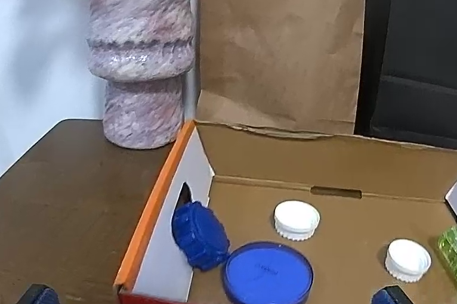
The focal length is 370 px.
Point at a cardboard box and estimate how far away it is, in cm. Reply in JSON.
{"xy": [373, 192], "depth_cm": 37.8}
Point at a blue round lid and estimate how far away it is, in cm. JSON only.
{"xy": [264, 276], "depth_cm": 25.8}
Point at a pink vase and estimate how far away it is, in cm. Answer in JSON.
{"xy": [142, 18], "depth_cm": 35.4}
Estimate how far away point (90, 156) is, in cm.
43.4
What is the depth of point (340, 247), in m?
0.308
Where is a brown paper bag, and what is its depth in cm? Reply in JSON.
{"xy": [281, 9], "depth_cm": 39.0}
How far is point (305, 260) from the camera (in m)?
0.271
